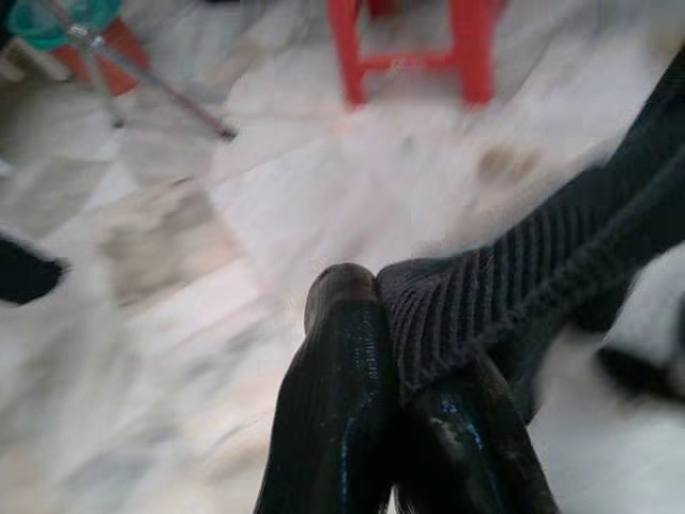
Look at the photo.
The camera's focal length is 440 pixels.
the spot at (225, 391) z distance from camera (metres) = 0.818
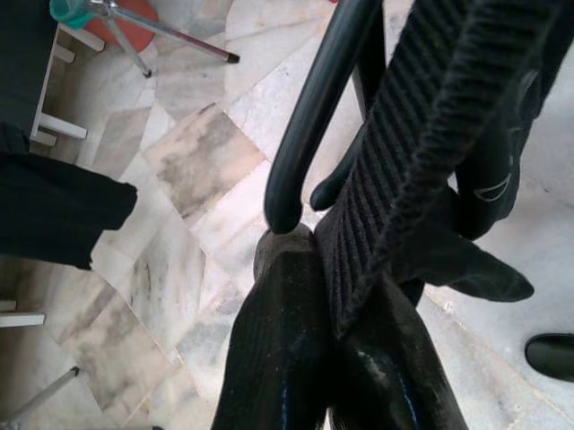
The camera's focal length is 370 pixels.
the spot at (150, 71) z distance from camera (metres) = 1.253
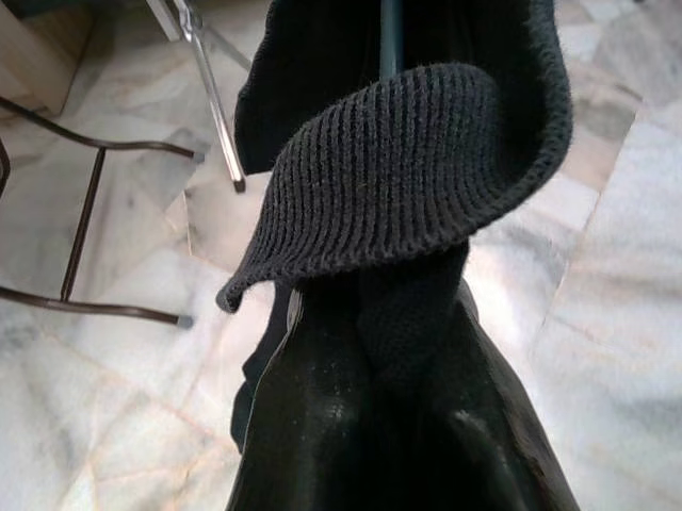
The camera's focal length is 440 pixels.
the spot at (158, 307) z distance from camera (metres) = 0.883
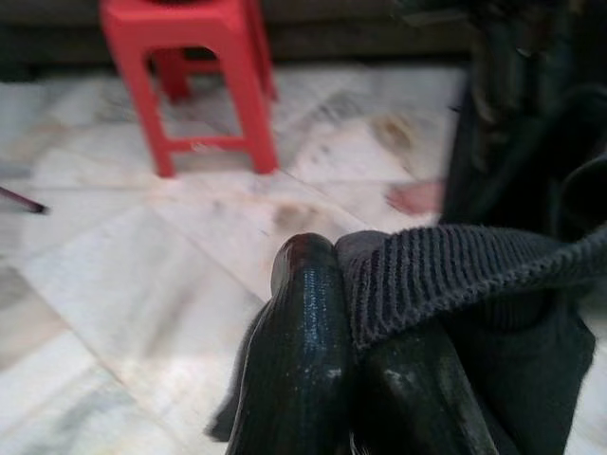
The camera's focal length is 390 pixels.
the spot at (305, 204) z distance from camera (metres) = 1.021
